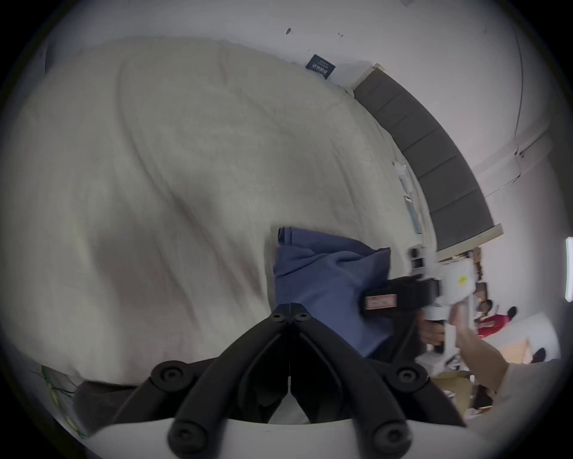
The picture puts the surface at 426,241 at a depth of 0.497 m.
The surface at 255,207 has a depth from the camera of 0.189 m.
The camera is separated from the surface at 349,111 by 0.541 m.
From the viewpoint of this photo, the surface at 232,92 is 0.238 m away.
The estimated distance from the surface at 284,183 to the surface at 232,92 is 0.217 m.
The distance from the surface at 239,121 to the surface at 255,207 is 0.150 m.
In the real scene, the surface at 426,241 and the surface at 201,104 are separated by 0.761 m, point to point.
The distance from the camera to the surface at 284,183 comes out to 0.224 m.
